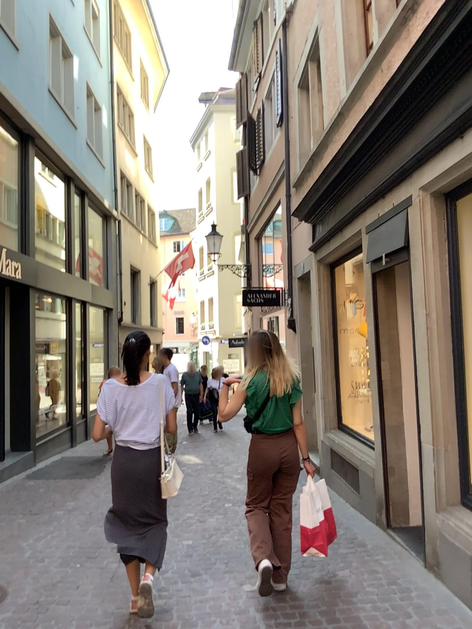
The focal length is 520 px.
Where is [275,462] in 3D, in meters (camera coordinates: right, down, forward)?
(0.24, 0.94, 3.31)

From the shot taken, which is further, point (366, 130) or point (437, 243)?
point (366, 130)

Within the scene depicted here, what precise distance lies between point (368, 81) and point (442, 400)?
2422 millimetres

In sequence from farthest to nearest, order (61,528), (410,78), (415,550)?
(61,528) → (415,550) → (410,78)

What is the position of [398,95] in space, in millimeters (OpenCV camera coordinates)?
(1039, -1398, 3377)

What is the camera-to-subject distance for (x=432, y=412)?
3371mm

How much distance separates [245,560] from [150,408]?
1533 mm

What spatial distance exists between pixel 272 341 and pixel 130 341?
879 millimetres

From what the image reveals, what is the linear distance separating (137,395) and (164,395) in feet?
0.52

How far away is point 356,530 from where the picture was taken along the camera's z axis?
14.4 feet

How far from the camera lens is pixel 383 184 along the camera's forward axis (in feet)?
12.7

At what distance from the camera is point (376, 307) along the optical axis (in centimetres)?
453

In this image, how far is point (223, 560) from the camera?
12.5 feet

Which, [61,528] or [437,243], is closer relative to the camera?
[437,243]

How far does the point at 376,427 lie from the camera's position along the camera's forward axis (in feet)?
14.8

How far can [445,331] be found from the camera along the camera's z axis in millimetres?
3320

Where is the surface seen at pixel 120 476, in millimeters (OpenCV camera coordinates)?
(-688, 969, 3094)

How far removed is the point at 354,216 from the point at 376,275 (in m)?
0.69

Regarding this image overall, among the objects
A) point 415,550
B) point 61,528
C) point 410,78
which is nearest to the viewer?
point 410,78

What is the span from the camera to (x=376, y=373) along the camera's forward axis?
4.49 metres

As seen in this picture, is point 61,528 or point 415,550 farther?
point 61,528

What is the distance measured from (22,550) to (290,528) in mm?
2273

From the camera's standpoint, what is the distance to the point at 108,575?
3.63 metres
